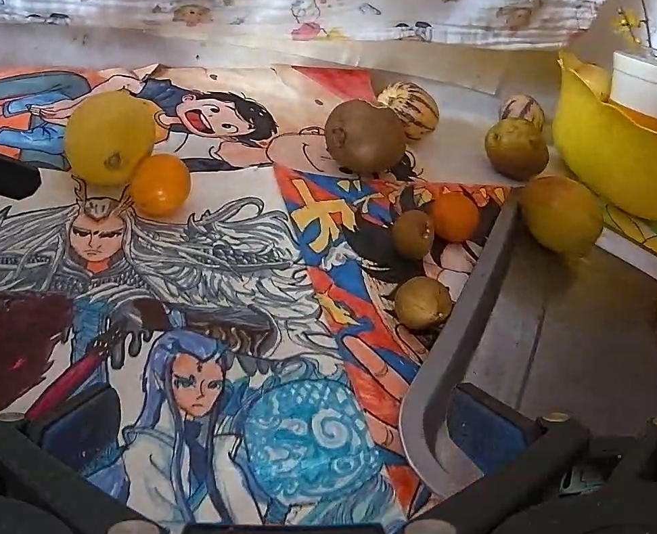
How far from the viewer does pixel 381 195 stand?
13.68 inches

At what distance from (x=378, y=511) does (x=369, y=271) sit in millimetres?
139

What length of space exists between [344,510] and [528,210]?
257 millimetres

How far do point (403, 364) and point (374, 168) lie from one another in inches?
6.10

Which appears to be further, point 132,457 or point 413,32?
point 413,32

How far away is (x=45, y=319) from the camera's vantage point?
0.194 m

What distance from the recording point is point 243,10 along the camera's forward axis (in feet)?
1.148

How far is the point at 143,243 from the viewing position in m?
0.254

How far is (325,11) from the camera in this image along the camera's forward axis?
37.5cm

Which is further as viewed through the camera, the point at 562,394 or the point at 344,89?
the point at 344,89

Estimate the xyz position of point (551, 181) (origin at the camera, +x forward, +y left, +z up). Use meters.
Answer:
(0.342, -0.163, 0.061)

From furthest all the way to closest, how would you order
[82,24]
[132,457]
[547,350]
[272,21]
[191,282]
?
1. [272,21]
2. [82,24]
3. [547,350]
4. [191,282]
5. [132,457]

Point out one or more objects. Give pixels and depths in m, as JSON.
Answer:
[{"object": "yellow bowl", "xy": [628, 157], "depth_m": 0.388}, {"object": "kiwi", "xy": [363, 135], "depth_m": 0.333}, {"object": "yellow pear-like fruit", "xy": [561, 214], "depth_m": 0.324}, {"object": "metal tray", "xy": [581, 340], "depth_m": 0.283}]

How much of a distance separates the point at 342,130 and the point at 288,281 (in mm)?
129

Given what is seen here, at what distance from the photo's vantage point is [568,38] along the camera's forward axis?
0.463 m

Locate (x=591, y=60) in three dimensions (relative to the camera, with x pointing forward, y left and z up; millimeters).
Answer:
(507, -316, 241)

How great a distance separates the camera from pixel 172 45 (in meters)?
0.390

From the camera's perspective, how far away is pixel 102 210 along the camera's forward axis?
263 millimetres
